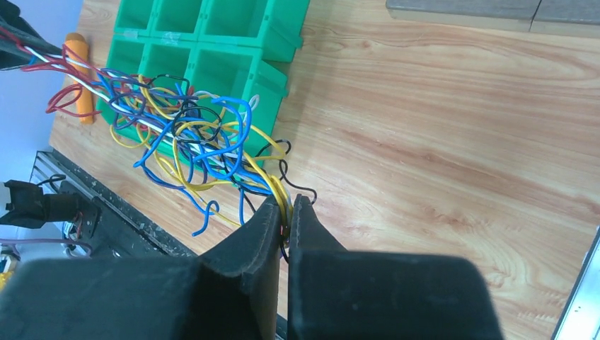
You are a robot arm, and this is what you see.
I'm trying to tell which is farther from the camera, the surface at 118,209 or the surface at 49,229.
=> the surface at 49,229
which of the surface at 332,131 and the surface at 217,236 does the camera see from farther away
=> the surface at 217,236
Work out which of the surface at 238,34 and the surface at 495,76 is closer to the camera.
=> the surface at 495,76
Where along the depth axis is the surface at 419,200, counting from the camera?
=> around 328 mm
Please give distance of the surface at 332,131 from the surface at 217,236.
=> around 247 mm
